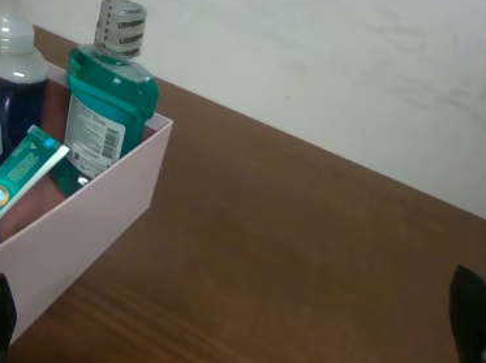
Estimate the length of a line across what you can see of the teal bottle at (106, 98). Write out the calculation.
Real size ~ 6.6 cm
Endpoints: (70, 93), (155, 106)
Apparent size = sqrt((155 - 70)**2 + (106 - 93)**2) = 86 px
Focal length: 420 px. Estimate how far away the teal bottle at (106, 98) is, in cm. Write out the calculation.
Distance = focal length * real size / apparent size = 420 * 6.6 / 86 = 32.2 cm
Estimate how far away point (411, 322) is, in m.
0.37
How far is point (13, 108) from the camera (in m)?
0.34
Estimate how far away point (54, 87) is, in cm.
37.8
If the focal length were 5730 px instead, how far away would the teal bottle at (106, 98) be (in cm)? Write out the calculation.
Distance = focal length * real size / apparent size = 5730 * 6.6 / 86 = 439.7 cm
